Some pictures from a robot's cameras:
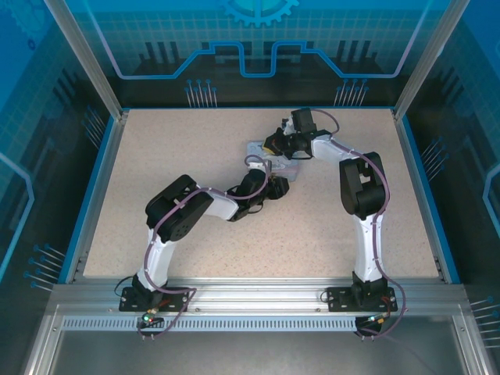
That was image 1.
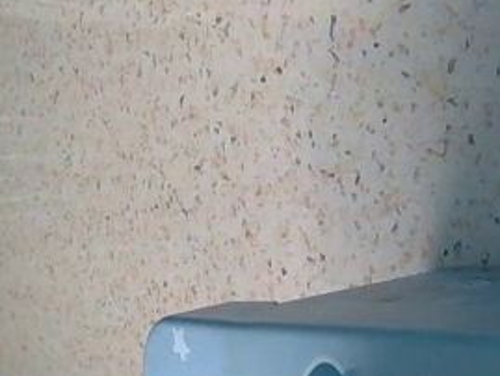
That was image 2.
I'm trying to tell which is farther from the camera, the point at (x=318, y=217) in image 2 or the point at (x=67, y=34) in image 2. the point at (x=67, y=34) in image 2
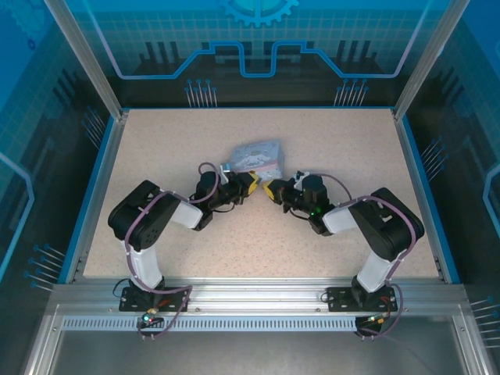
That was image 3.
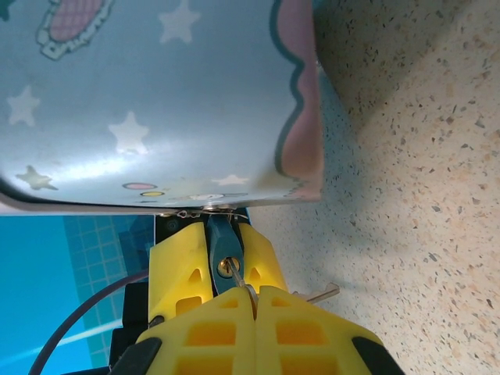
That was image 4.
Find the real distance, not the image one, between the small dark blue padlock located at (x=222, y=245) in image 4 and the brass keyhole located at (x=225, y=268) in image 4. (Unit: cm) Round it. approx. 1 cm
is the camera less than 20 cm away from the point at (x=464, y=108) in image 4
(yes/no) yes
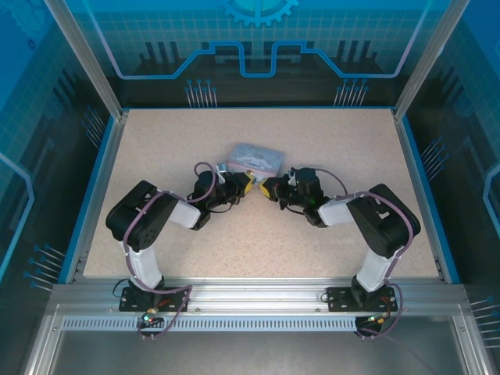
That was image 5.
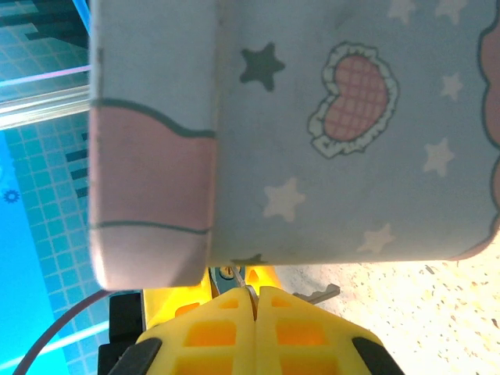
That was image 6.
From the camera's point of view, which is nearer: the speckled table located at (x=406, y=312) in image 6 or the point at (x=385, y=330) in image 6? the speckled table located at (x=406, y=312) in image 6
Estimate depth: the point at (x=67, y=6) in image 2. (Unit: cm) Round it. approx. 36 cm
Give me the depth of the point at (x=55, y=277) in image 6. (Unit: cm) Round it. approx. 64 cm
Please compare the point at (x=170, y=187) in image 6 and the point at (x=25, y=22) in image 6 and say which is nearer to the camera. the point at (x=170, y=187) in image 6
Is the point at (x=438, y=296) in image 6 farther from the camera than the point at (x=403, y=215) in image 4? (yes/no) no
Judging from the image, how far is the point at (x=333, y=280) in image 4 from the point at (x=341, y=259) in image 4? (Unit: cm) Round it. approx. 4 cm
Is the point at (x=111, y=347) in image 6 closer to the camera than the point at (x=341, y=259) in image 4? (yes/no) yes
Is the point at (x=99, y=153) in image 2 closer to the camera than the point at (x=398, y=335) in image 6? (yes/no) no
